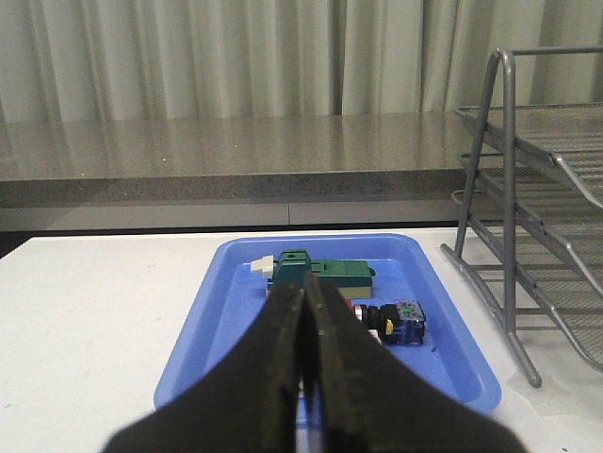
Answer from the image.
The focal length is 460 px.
- Is the camera closer to the point at (384,117) than to the point at (317,413)? Yes or no?
- no
- Between the point at (317,413) and the point at (384,117), how far is it? Round it. Answer in a sentence.
- The estimated distance from the point at (317,413) to the point at (384,117) is 1.14 metres.
- From the viewpoint of this shot, is the point at (524,21) under 3 metres away? Yes or no?
- yes
- Which is the far one, the point at (420,15) or the point at (383,327)? Answer in a sentence.
- Of the point at (420,15) and the point at (383,327), the one farther from the camera is the point at (420,15).
- Distance of the point at (361,294) from the lens? Round it. Answer in a sentence.
- The point at (361,294) has a depth from the camera of 0.52 metres.
